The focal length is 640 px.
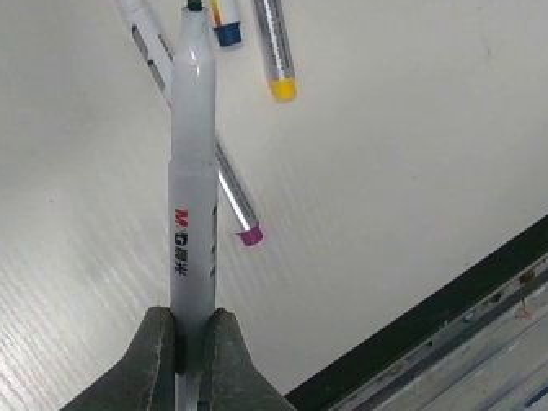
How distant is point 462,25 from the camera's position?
0.30 m

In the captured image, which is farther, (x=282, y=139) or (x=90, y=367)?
(x=282, y=139)

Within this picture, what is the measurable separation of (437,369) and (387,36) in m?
0.17

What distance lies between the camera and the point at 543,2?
318 mm

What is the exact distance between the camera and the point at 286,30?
25.8 centimetres

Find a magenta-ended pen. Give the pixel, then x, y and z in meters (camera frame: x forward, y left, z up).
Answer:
(132, 13), at (0.226, 0.050, 0.067)

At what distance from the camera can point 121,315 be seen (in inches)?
9.68

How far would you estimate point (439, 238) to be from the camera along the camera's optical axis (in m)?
0.32

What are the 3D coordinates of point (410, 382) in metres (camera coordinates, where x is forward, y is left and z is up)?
(0.324, -0.069, -0.090)

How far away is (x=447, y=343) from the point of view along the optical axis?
0.34 meters

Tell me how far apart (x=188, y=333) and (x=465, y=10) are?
0.749ft

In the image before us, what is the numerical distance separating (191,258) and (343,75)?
16.6 centimetres

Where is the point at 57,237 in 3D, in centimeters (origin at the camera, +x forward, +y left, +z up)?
(22.9, 8.0, -1.2)

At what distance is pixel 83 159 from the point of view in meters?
0.23

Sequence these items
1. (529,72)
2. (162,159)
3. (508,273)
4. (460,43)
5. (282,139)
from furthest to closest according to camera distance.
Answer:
(508,273) → (529,72) → (460,43) → (282,139) → (162,159)

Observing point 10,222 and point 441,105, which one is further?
point 441,105

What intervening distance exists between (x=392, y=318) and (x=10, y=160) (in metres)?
0.19

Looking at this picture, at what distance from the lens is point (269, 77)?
0.26 metres
